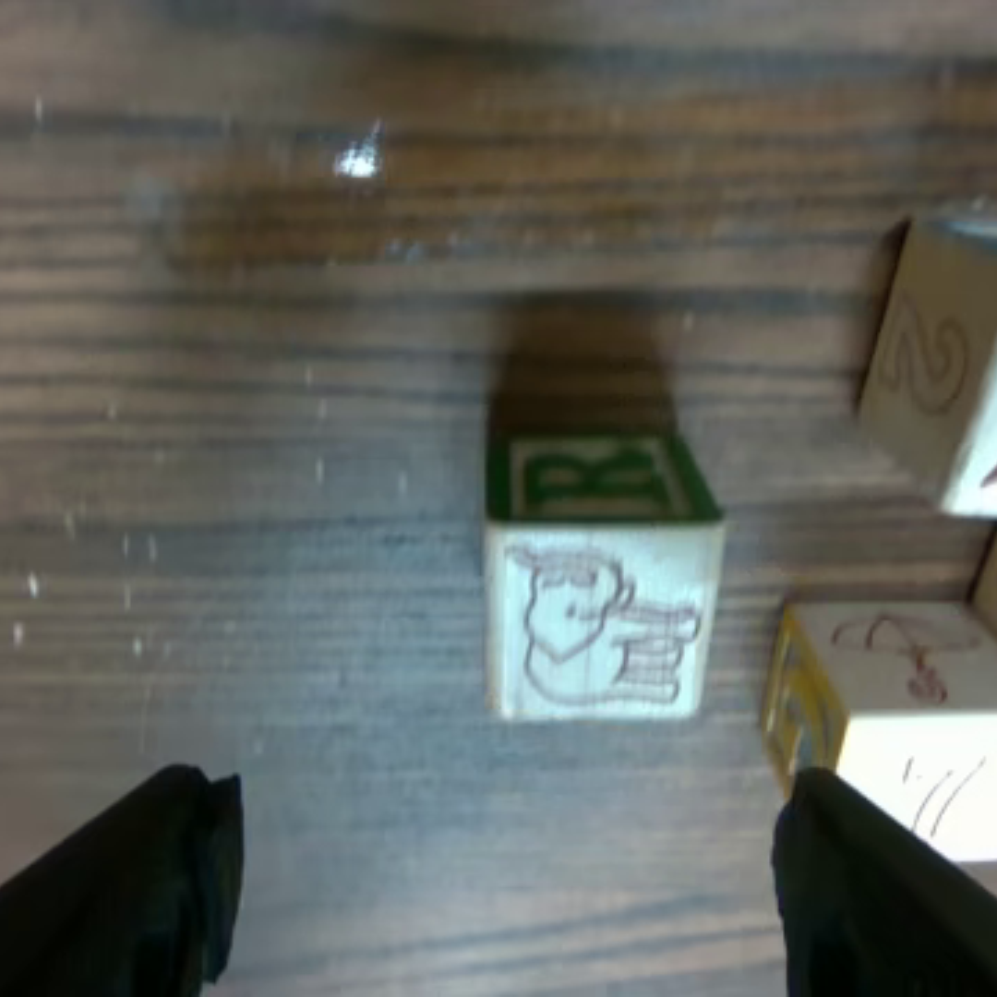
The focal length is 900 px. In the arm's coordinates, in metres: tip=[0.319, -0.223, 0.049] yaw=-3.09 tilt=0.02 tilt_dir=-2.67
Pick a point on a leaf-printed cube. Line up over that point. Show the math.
Leaf-printed cube: pixel (906, 707)
Spot straight below the gripper: (465, 557)
Offset right in the picture ≈ 0.062 m
Offset up in the picture ≈ -0.008 m
Picture right, in the arm's axes = (cos(yaw), sin(yaw)) = (cos(-3.09), sin(-3.09)) = (-0.999, -0.052)
Picture up, in the arm's axes = (-sin(yaw), cos(yaw)) = (0.052, -0.999)
Move = offset right × picture right + offset up × picture up = 0.062 × (-0.999, -0.052) + (-0.008) × (0.052, -0.999) = (-0.062, 0.005) m
Target = tip + move = (0.319, -0.223) + (-0.062, 0.005) = (0.257, -0.218) m
Length of the move = √((-0.062)² + 0.005²) = 0.062 m
Lined up to begin with (within 0.02 m)? 0.062 ≥ 0.02, so no
